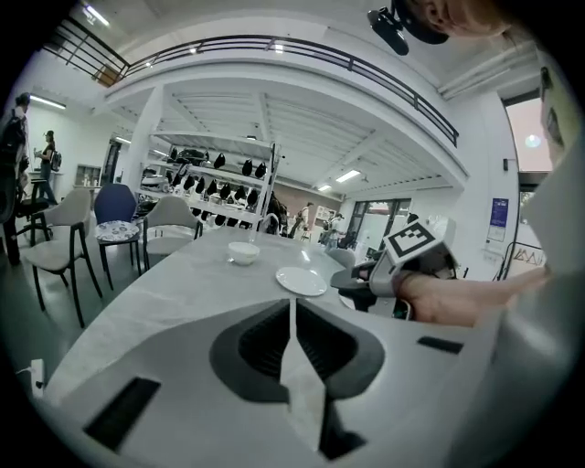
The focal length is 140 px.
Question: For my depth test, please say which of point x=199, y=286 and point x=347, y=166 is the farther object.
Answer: Point x=347, y=166.

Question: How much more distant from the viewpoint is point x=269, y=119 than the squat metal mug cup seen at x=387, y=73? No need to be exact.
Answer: I'd need a view that shows the squat metal mug cup, and this one doesn't.

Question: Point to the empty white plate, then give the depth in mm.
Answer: x=302, y=281, 402 mm

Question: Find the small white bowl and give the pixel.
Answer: x=243, y=253

